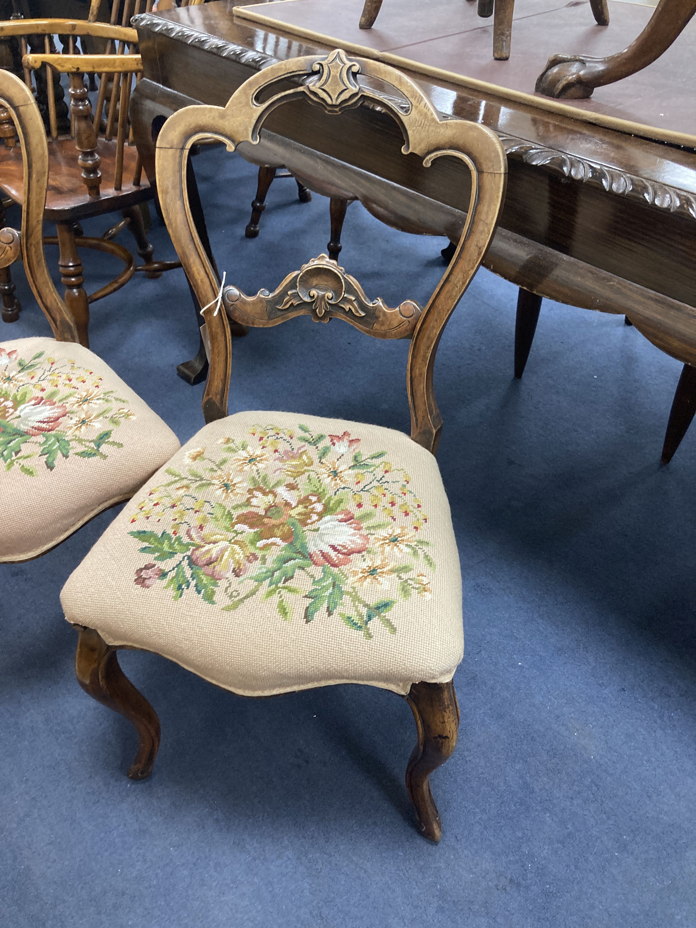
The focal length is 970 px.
Q1. From the camera's point of view, is the surface at (583, 118) or the surface at (45, 671) farther away? Reply in plain English.
A1. Given the surface at (45, 671) and the surface at (583, 118), the farther one from the lens is the surface at (45, 671).

Q2. What's the z-distance of the seat cushion at (284, 560) from the camera? Give it in metres. Reply in plain English.
A2. The depth of the seat cushion at (284, 560) is 1.14 metres.

Q3. How far does the camera sit from the surface at (485, 675)? Give it in metres. Reply in plain English.
A3. The distance between the lens and the surface at (485, 675) is 1.50 metres.

Q4. At what distance from the camera does the surface at (284, 774) appear? Give it in metres. Reply in plain English.
A4. The camera sees the surface at (284, 774) at a depth of 1.37 metres.

Q5. Please determine how far apart the surface at (45, 671) and the seat cushion at (284, 560) are. Give it in metres. Reply in plain English.
A5. From the surface at (45, 671) to the seat cushion at (284, 560) it is 0.55 metres.

